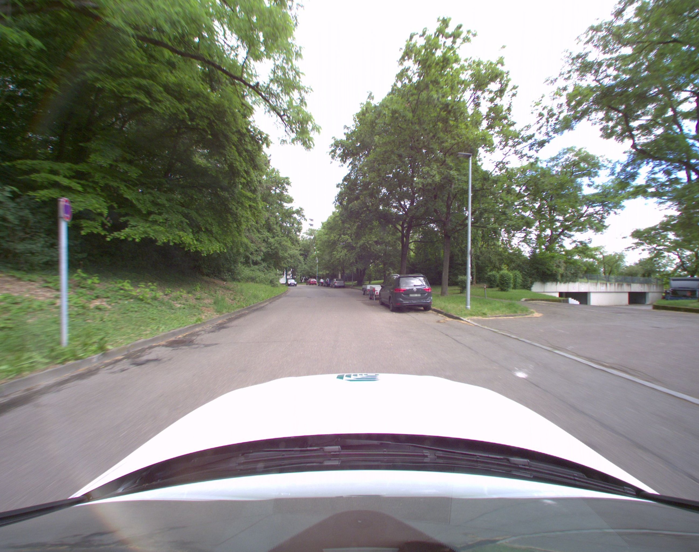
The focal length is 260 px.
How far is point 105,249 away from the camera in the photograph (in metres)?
11.6

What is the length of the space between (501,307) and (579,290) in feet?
102

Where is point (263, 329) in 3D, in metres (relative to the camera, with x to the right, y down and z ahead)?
(-2.73, 1.64, 7.85)

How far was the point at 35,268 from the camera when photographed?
7.25 m

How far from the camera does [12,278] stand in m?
6.48

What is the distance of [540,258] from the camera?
28.8 m

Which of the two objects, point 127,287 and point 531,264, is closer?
point 127,287

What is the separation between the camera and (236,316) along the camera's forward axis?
422 inches

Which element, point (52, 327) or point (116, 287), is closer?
point (52, 327)

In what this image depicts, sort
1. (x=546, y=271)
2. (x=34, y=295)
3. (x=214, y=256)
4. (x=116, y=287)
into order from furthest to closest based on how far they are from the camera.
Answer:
(x=546, y=271) > (x=214, y=256) > (x=116, y=287) > (x=34, y=295)

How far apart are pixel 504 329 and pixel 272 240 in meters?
28.2

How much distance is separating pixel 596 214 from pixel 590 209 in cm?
594

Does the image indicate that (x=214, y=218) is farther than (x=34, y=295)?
Yes

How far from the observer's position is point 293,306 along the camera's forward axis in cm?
1390

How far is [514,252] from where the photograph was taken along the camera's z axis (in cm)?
3077

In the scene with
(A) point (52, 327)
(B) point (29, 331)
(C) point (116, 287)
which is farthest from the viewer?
(C) point (116, 287)

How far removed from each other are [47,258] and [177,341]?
4763mm

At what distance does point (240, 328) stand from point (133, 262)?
7.08 metres

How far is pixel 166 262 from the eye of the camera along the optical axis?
14.1 m

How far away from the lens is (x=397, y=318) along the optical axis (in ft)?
31.2

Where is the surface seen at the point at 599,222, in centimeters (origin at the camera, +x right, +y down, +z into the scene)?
(2610, -545, 2784)

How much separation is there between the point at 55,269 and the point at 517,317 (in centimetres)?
1496

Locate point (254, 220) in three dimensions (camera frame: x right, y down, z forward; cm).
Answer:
(-572, -306, 1497)
